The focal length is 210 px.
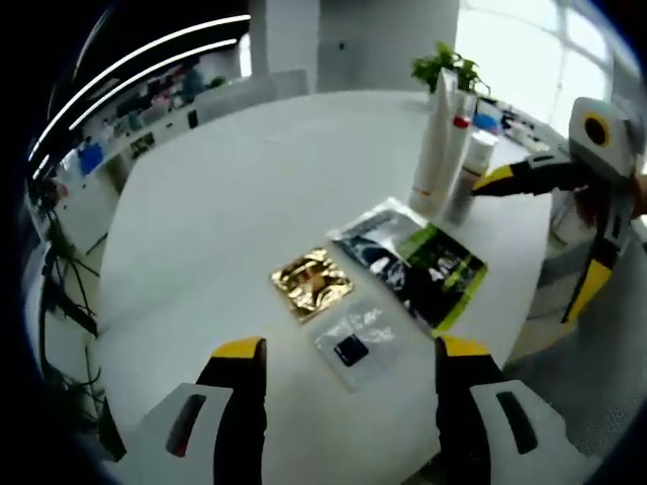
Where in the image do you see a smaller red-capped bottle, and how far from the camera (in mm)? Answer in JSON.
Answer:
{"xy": [456, 144], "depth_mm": 220}

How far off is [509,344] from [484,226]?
172mm

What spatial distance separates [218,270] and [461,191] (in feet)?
0.97

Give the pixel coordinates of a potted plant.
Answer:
(445, 63)

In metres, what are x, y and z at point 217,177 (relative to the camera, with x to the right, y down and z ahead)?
(-0.238, -0.135, 0.337)

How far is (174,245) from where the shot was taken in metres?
0.23

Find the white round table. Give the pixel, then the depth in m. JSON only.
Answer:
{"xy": [221, 191], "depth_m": 0.306}

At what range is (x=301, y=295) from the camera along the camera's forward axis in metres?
0.19

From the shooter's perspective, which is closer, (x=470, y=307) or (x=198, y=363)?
(x=198, y=363)

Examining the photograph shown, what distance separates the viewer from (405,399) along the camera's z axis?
132 millimetres

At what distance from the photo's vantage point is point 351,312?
0.18 metres

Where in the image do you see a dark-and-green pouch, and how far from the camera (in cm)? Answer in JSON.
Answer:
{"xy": [411, 261], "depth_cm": 21.5}

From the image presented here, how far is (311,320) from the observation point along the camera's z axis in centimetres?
17.7

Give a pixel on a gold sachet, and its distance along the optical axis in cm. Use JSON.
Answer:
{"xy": [311, 285], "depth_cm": 20.0}

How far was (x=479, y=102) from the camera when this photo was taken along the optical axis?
0.64 meters

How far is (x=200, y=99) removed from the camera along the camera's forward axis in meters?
0.69

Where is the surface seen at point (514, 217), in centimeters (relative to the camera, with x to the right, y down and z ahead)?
(29.2, -5.3, 28.2)

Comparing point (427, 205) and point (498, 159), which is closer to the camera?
point (427, 205)

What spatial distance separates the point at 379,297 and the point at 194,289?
7.69 inches

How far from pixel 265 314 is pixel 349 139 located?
0.40 metres

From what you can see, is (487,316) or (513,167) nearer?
(513,167)

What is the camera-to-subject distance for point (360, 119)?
556 mm

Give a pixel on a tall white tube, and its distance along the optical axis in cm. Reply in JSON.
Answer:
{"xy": [436, 153], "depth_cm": 20.6}
